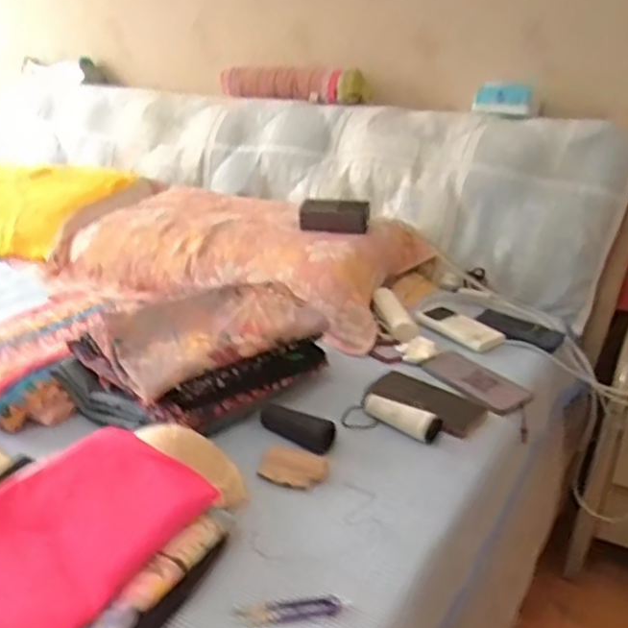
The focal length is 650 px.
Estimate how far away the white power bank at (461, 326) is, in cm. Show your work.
Opposite edges: (421, 310), (494, 347)
Real span across the view ≈ 14.2 cm
Span in the image = √((494 − 421)² + (347 − 310)²) = 82 px
Distance = focal length × real span / span in the image = 650 × 14.2 / 82 = 112.6 cm
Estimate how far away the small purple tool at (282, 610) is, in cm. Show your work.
Opposite edges: (235, 618), (345, 604)
Real span across the view ≈ 10.5 cm
Span in the image = √((345 − 235)² + (618 − 604)²) = 111 px
Distance = focal length × real span / span in the image = 650 × 10.5 / 111 = 61.5 cm
